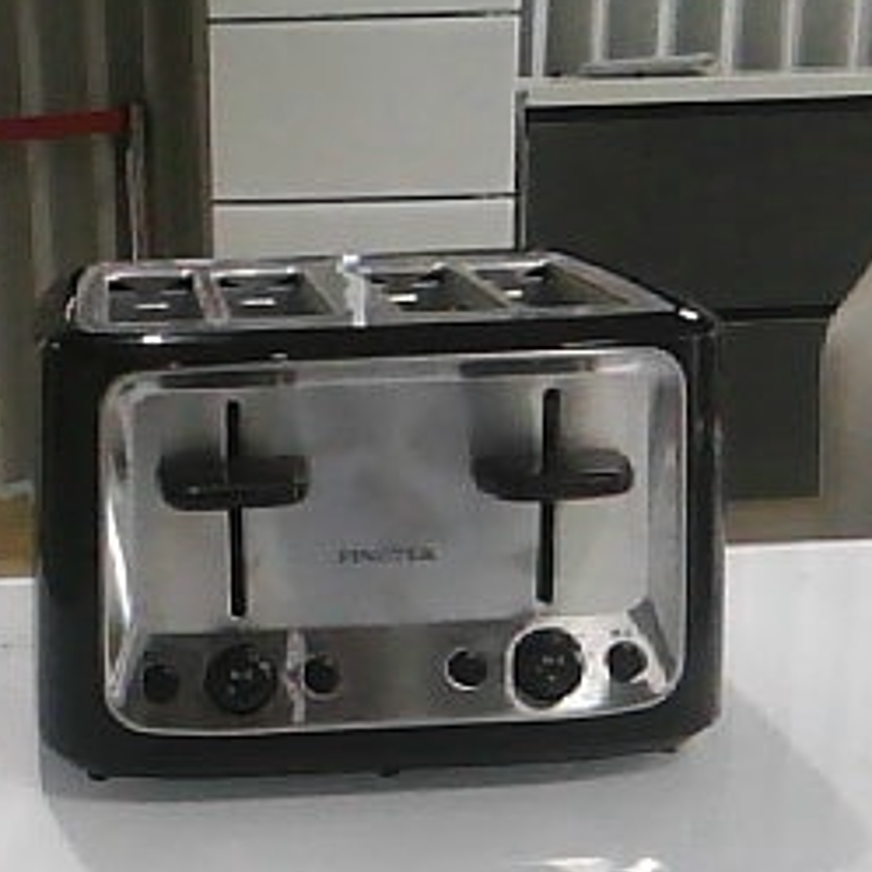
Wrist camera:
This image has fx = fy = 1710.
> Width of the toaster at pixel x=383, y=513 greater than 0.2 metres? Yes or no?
yes
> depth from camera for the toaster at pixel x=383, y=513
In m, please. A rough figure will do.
About 0.63 metres.
